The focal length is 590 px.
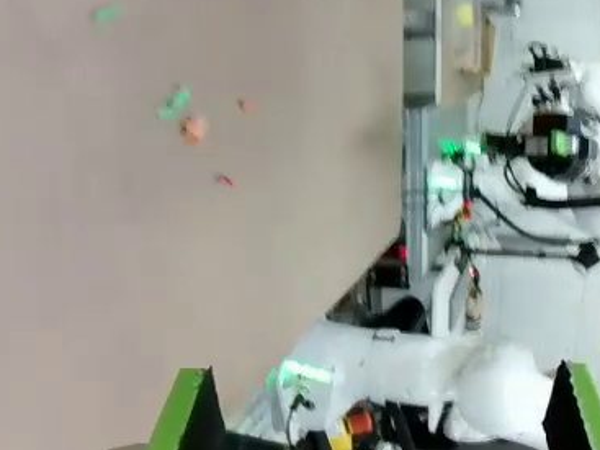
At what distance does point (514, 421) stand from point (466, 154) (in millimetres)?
1641

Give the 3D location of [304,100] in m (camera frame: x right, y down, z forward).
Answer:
(0.004, -0.129, 0.608)

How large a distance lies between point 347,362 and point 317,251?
27.8 cm

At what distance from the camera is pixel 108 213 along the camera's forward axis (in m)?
0.355

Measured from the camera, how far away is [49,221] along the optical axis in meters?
0.310

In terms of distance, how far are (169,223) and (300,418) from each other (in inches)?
22.42

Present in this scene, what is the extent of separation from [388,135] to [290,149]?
0.356 meters

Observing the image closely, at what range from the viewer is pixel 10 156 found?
0.280 m

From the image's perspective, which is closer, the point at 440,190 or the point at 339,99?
the point at 339,99

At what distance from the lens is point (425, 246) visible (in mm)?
2007

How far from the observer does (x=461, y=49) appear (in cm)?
198.5

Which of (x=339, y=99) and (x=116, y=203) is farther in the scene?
(x=339, y=99)

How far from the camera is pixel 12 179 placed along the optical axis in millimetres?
283

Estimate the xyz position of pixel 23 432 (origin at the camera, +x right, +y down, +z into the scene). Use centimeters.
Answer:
(-15.7, 11.6, 29.5)

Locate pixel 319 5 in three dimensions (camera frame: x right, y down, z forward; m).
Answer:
(0.019, -0.240, 0.620)

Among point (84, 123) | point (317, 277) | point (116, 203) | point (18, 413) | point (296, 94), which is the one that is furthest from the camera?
point (317, 277)

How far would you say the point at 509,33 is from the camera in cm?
313.2

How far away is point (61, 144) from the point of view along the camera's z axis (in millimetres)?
313

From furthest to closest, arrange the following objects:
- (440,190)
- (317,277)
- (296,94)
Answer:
(440,190) → (317,277) → (296,94)

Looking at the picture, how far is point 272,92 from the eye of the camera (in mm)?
541

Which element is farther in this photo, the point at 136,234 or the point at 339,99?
the point at 339,99

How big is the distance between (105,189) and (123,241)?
0.038 meters

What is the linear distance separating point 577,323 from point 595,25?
1818 mm
